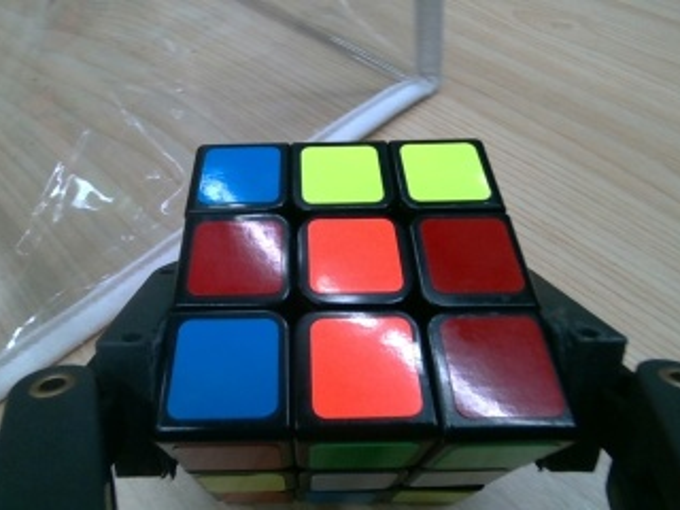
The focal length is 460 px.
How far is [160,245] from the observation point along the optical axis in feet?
0.450

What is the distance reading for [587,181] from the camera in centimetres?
16.7

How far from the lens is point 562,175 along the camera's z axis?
0.553 ft

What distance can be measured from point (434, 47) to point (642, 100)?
3.43 inches

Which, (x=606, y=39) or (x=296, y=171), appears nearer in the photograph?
(x=296, y=171)

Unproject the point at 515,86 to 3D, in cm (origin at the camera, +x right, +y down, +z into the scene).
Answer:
(7.2, -7.0, 19.9)

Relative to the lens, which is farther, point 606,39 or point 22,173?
point 606,39

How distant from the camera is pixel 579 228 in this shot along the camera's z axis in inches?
6.07

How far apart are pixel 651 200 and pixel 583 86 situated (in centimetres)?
6.5

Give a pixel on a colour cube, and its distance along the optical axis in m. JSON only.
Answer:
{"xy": [358, 309], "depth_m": 0.069}

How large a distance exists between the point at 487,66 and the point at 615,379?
170 millimetres

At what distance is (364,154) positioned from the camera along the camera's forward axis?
8.7cm

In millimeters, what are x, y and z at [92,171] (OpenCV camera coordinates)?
(-91, -31, 162)

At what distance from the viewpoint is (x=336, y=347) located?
6.3cm

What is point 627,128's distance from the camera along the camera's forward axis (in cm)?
18.5

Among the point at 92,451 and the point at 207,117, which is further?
the point at 207,117

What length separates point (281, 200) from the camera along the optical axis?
8.0 cm

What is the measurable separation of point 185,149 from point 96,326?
3.00 inches
